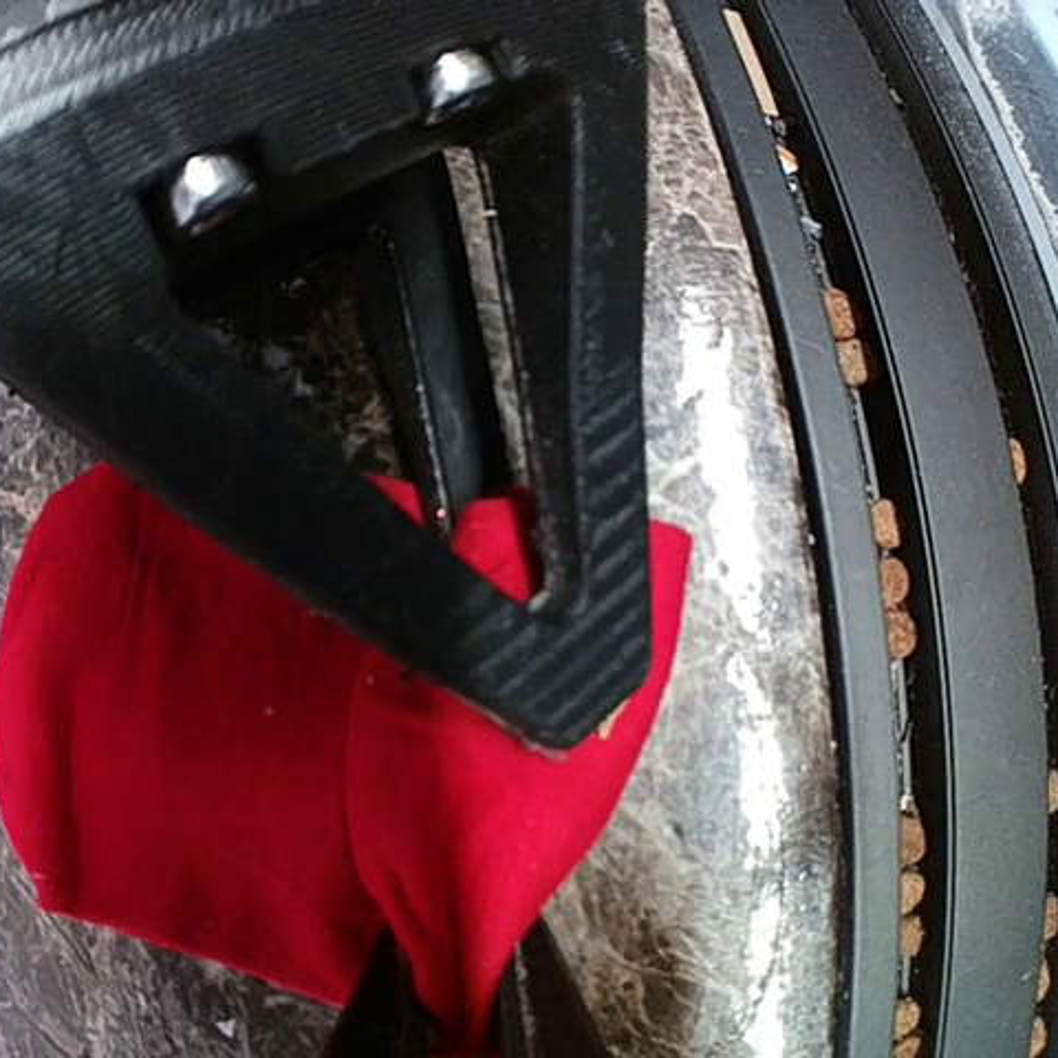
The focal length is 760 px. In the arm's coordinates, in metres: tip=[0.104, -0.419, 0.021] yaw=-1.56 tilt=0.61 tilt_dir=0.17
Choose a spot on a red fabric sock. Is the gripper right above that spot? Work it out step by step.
Red fabric sock: at (232, 783)
Going straight down, the gripper lands at: (462, 926)
Offset right in the picture ≈ -0.034 m
Offset up in the picture ≈ 0.017 m
Picture right, in the arm's axes = (cos(yaw), sin(yaw)) = (cos(-1.56), sin(-1.56)) = (0.011, -1.000)
Picture up, in the arm's axes = (-sin(yaw), cos(yaw)) = (1.000, 0.011)
Move = offset right × picture right + offset up × picture up = -0.034 × (0.011, -1.000) + 0.017 × (1.000, 0.011) = (0.017, 0.034) m
Target = tip + move = (0.104, -0.419) + (0.017, 0.034) = (0.121, -0.385) m
Length of the move = √(0.017² + 0.034²) = 0.038 m
Lined up (within 0.02 m)? 0.038 ≥ 0.02, so no
